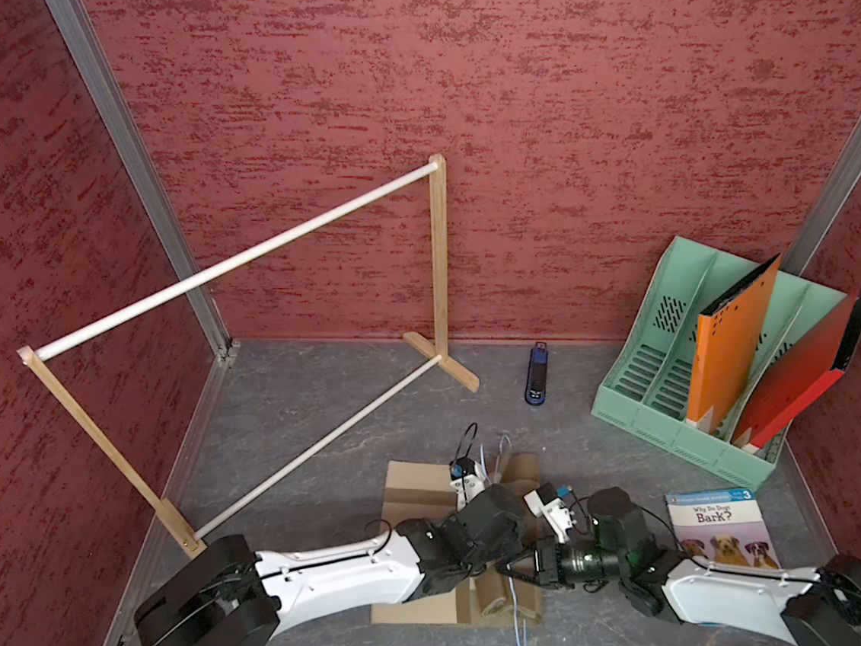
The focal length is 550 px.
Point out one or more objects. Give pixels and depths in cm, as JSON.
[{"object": "green file organizer tray", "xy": [644, 386], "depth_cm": 115.1}, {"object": "red folder", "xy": [843, 325], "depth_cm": 83.6}, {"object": "orange folder", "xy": [725, 339], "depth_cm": 87.2}, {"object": "dark blue small bottle", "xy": [535, 391], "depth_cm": 112.0}, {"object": "wooden clothes rack", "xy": [190, 539], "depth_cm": 89.6}]
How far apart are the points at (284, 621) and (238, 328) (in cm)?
93.6
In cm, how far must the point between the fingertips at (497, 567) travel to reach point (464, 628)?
11.8
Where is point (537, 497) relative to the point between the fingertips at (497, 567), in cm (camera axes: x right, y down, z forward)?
5.9, -10.3, 0.4
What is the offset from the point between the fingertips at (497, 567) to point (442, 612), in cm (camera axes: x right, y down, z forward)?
-8.2, 8.2, 3.9
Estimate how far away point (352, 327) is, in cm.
124.4
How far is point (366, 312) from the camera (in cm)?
121.9
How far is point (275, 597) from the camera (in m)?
0.457
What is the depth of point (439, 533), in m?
0.664
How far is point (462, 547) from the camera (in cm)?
64.5
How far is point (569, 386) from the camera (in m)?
1.158
